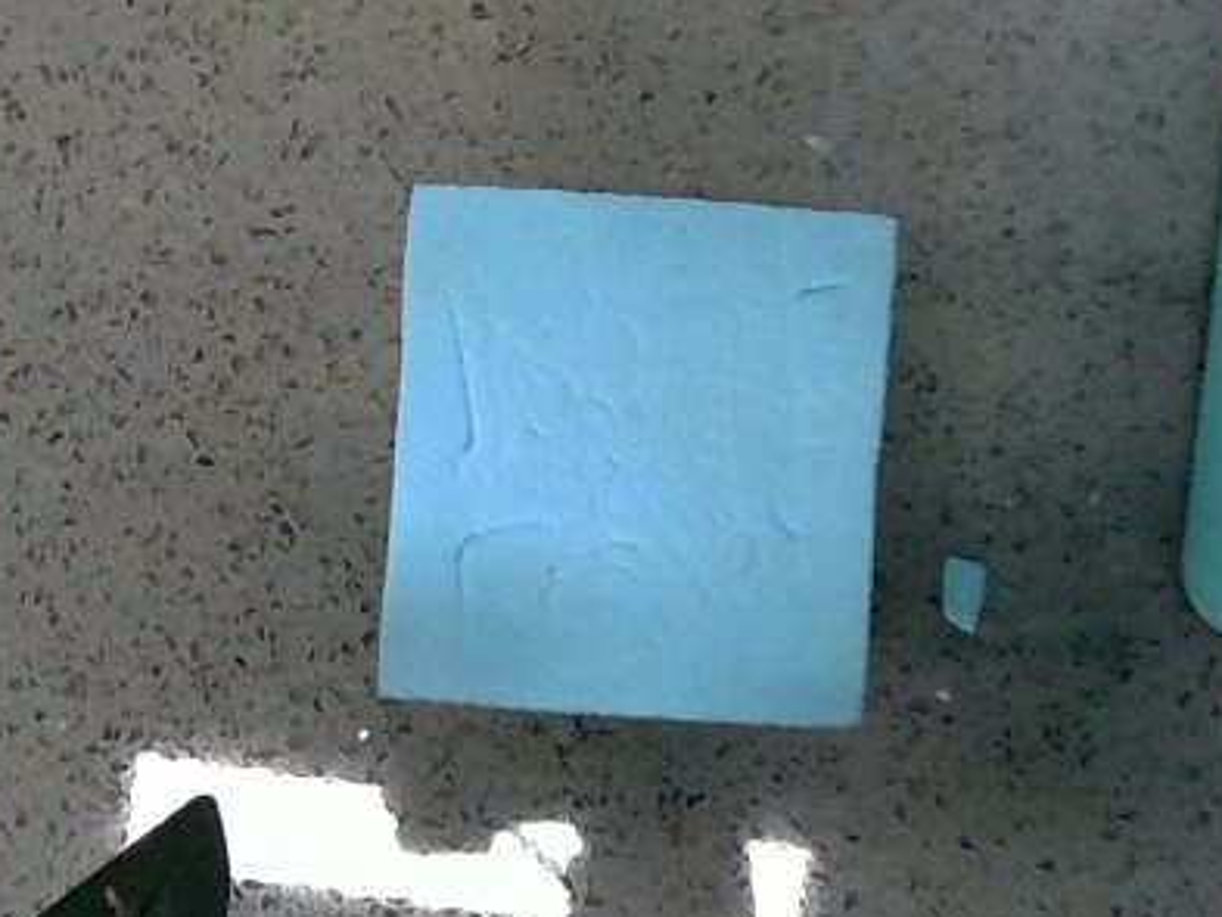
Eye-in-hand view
the smooth blue block @ x=645, y=380 width, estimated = 55 millimeters
the smooth blue block @ x=645, y=380 depth estimate = 144 millimeters
